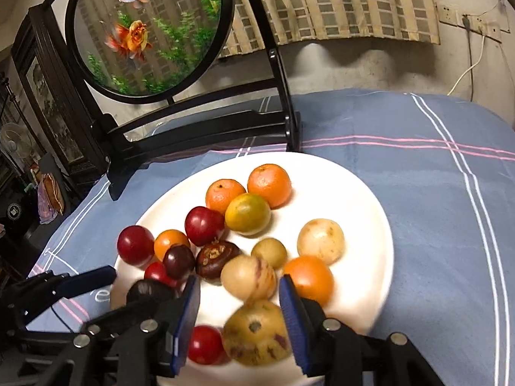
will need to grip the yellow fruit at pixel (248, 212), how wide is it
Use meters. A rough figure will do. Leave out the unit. 0.04
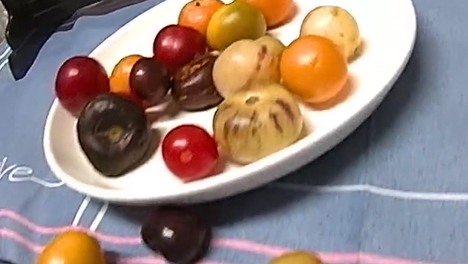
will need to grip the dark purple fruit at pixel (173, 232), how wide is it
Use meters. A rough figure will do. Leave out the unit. 0.03
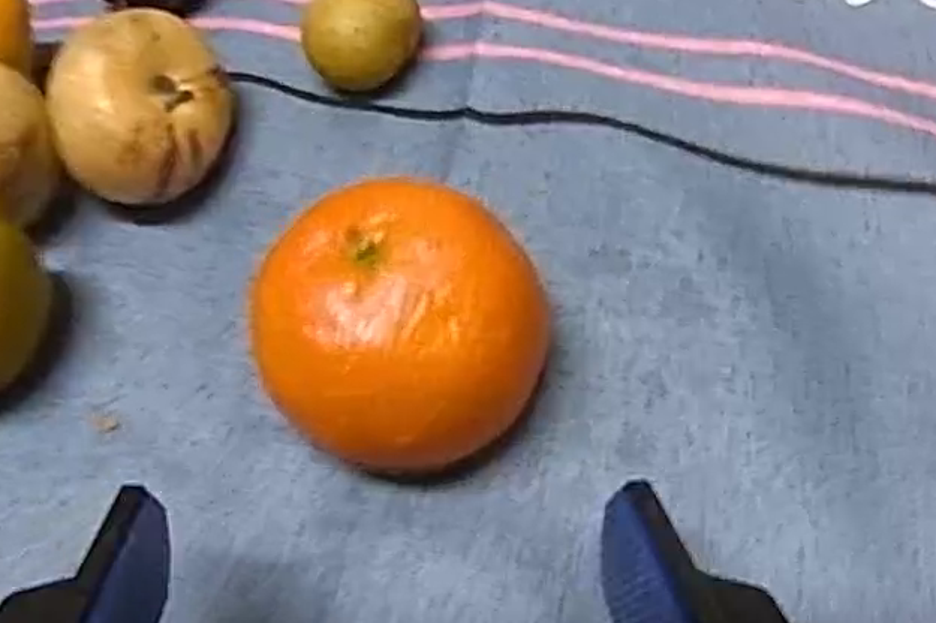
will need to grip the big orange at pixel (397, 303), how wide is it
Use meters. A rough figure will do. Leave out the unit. 0.05
